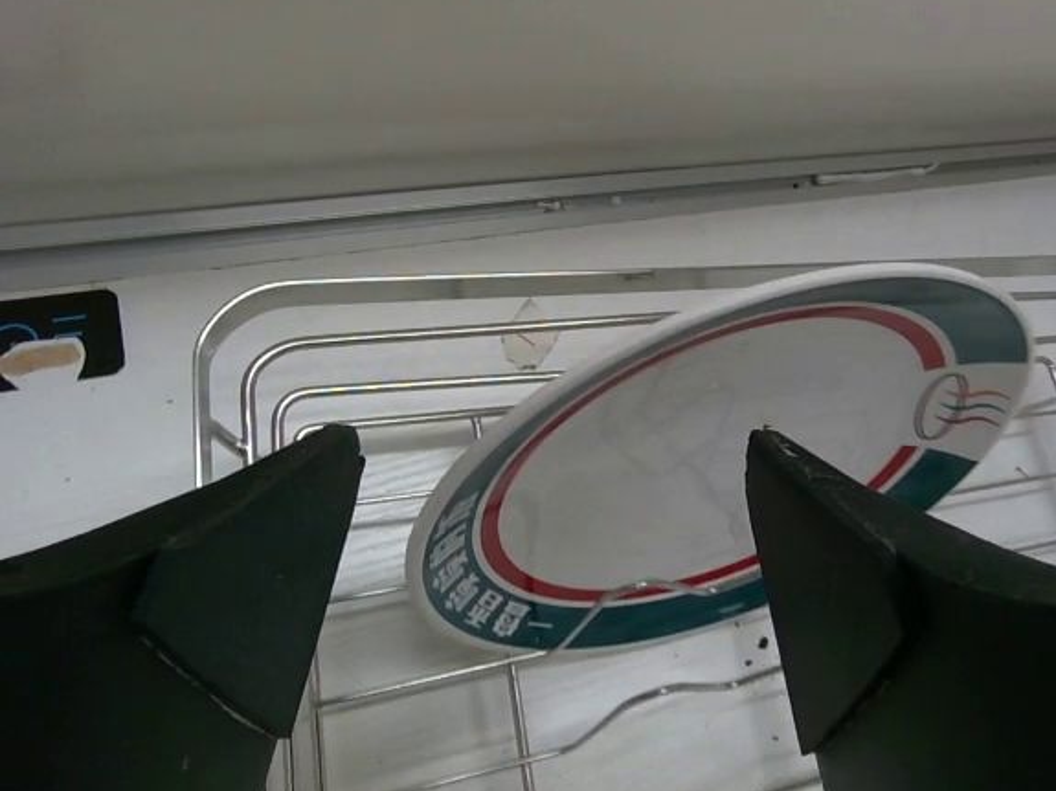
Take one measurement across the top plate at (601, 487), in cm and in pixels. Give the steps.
Physical size ~ 16.9 cm
Opposite edges: (427, 620), (1009, 297)
Apparent size = sqrt((1009 - 427)**2 + (620 - 297)**2) = 666 px
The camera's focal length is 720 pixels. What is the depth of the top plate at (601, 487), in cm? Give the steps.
Depth = focal length * physical size / apparent size = 720 * 16.9 / 666 = 18.3 cm
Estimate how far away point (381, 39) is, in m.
0.253
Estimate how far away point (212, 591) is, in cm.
9.1
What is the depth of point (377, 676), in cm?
25.0
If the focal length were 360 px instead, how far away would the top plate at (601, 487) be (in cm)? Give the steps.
Depth = focal length * physical size / apparent size = 360 * 16.9 / 666 = 9.1 cm
